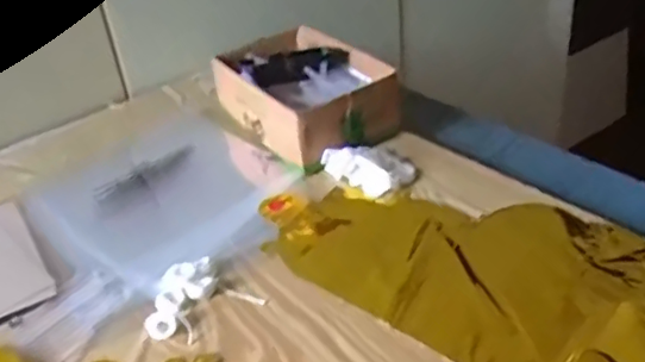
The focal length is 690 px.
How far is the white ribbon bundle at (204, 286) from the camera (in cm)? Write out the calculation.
Opposite edges: (143, 324), (266, 299)
Physical size ≈ 9.6 cm
Size in the image = sqrt((266 - 143)^2 + (324 - 299)^2) = 126 px
Depth = focal length * physical size / size in the image = 690 * 9.6 / 126 = 52.6 cm
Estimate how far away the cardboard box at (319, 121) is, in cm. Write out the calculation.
Opposite edges: (217, 95), (400, 95)
Physical size ≈ 19.5 cm
Size in the image = 400 - 217 = 183 px
Depth = focal length * physical size / size in the image = 690 * 19.5 / 183 = 73.5 cm
